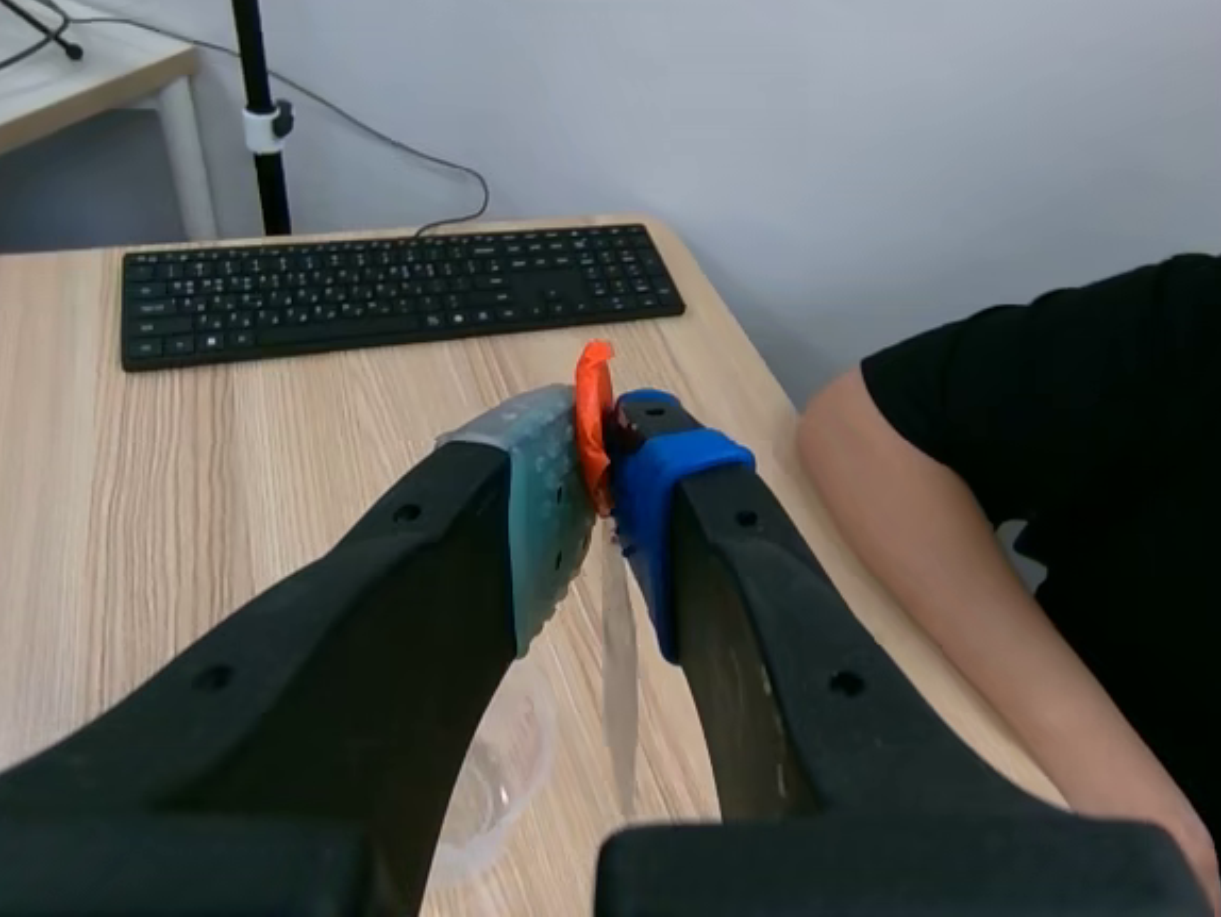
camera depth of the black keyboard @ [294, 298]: 61.2 cm
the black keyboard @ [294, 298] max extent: 40.6 cm
